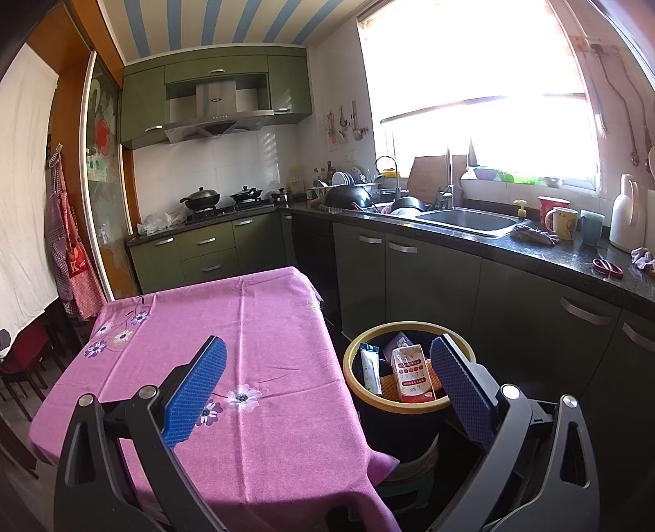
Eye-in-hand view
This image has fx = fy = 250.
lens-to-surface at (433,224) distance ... 76.3cm
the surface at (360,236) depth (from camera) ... 101.4cm
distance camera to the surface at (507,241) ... 53.4cm
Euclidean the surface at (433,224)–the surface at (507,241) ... 26.9cm
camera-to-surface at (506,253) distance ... 48.5cm
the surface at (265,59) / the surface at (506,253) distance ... 244.5cm
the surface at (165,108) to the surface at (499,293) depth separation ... 93.6cm
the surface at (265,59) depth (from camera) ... 166.7cm
